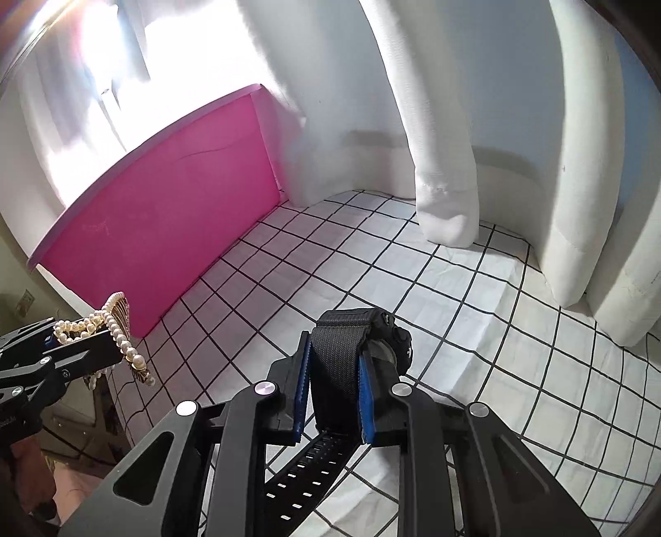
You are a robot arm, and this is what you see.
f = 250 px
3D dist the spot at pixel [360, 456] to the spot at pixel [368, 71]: 365 mm
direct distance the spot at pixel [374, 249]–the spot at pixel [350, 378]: 181 mm
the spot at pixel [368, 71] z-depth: 213 mm
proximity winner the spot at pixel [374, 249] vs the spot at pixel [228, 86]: the spot at pixel [374, 249]
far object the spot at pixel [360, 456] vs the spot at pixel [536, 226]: the spot at pixel [536, 226]
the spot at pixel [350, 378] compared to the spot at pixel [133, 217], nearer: the spot at pixel [350, 378]
